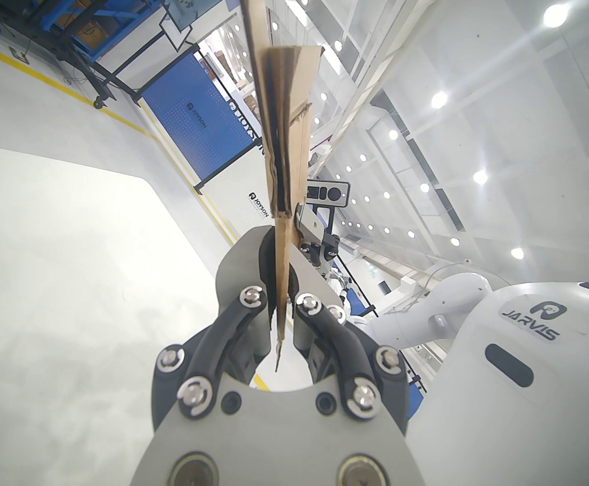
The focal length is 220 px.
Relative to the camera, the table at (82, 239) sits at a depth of 0.3 m.
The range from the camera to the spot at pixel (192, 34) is 2.5 m.
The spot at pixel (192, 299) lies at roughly 0.5 m from the camera.
